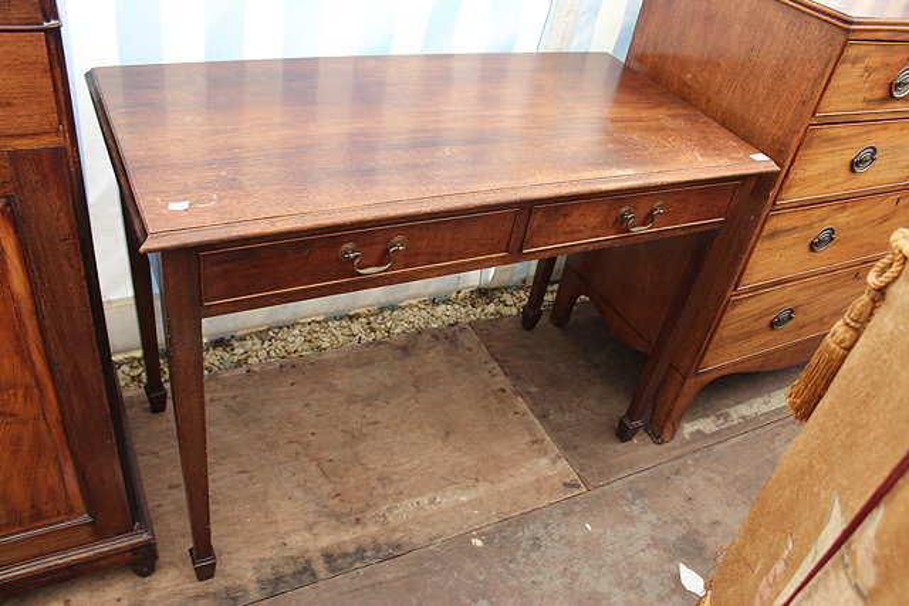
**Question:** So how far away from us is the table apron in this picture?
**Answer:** I'd say 2.14m.

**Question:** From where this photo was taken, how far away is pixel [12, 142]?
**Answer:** Close to 1.78m.

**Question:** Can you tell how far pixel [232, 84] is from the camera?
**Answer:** It's about 2.28m away.

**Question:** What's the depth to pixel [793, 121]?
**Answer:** Close to 2.37m.

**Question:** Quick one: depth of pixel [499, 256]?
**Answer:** The depth is 2.21m.

